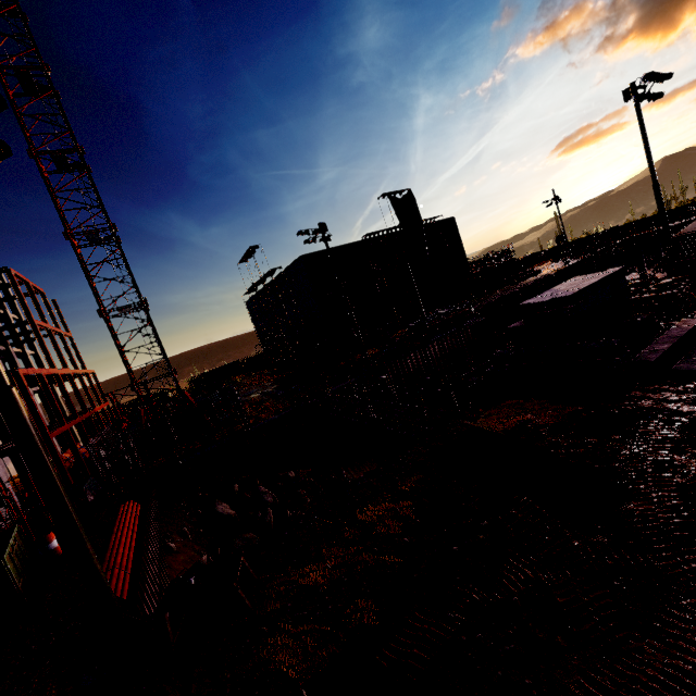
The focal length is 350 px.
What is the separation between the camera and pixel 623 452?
780 centimetres

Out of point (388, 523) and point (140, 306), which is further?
point (140, 306)

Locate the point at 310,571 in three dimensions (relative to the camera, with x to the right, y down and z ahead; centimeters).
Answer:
(-81, 485, 755)

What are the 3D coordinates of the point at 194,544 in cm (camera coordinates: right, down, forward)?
(-682, 870, 1542)

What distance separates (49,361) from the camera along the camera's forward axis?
2606 centimetres

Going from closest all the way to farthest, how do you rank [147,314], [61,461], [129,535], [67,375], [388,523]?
[388,523], [129,535], [61,461], [147,314], [67,375]

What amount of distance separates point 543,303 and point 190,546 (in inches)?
681

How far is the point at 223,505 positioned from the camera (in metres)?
17.4

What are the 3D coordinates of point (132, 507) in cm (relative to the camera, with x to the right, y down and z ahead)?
(-838, 619, 1352)

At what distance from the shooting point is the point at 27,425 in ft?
21.4

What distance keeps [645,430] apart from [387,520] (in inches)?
255

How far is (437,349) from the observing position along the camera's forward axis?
28.2 meters

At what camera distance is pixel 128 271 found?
22.6 meters

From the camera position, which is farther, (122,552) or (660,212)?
(660,212)

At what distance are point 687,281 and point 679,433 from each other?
11.5 metres

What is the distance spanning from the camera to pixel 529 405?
1150 cm

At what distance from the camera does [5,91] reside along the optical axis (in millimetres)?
20234

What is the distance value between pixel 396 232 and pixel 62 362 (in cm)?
3666

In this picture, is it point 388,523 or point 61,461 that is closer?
point 388,523

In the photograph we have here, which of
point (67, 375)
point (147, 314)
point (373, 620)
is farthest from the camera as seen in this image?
point (67, 375)

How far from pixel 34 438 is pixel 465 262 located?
49.5 metres

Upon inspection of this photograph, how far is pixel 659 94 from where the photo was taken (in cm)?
1908

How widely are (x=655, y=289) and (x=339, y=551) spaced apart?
16738mm
